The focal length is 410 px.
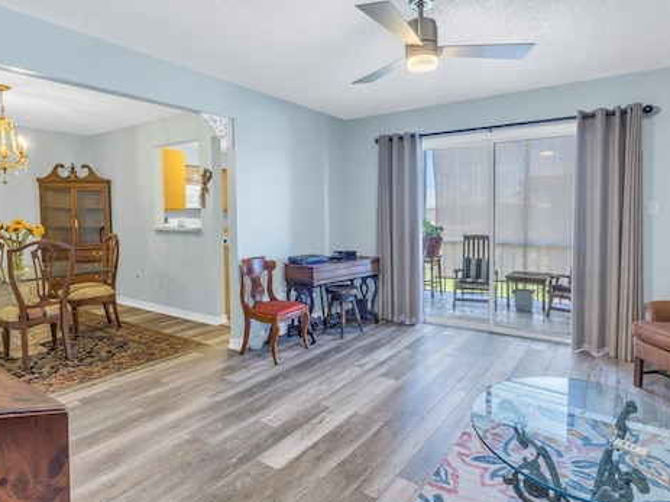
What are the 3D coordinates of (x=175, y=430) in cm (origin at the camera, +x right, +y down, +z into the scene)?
(-92, 105, 256)

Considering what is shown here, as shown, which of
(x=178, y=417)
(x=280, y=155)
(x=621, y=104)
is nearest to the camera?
(x=178, y=417)

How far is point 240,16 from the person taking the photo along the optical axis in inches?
98.8

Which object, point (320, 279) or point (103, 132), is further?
point (103, 132)

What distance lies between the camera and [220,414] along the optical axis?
8.96 ft

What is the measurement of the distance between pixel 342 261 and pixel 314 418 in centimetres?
209

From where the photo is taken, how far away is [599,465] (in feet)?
5.10

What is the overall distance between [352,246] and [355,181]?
2.69ft

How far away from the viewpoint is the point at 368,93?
398 centimetres

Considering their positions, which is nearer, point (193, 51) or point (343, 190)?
point (193, 51)

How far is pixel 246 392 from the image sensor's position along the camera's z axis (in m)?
3.03

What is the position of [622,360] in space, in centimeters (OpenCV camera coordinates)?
(248, 95, 330)

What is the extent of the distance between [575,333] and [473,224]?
148 centimetres

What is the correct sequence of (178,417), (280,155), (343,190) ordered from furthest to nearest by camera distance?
(343,190)
(280,155)
(178,417)

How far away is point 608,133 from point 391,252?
8.04 feet

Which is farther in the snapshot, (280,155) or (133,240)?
(133,240)

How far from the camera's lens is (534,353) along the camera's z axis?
3.56 m

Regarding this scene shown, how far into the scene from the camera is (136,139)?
5667mm

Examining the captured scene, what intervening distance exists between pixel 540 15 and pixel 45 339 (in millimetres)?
5158

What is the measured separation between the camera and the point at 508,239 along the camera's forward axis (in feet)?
13.5

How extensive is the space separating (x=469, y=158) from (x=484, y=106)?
558 millimetres

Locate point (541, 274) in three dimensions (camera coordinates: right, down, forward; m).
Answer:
(2.12, 0.24, 3.99)

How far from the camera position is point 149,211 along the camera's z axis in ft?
18.4
